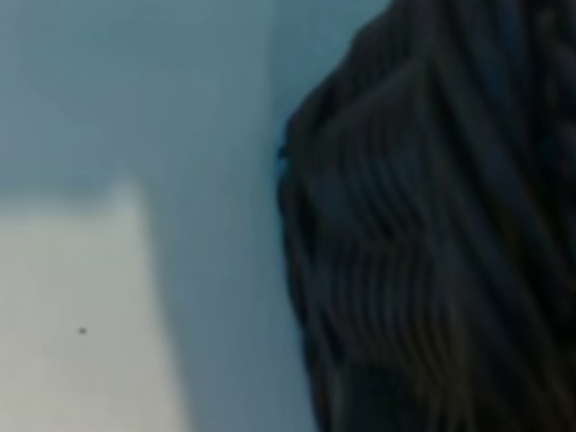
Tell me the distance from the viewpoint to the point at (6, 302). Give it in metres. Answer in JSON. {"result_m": 0.155}
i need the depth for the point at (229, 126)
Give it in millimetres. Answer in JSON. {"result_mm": 164}
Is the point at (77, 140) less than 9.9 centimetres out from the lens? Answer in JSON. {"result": false}
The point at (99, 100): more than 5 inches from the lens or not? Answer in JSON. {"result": true}
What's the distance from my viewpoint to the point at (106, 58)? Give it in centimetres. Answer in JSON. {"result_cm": 15.5}
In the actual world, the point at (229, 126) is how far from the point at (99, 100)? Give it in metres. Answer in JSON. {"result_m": 0.023}
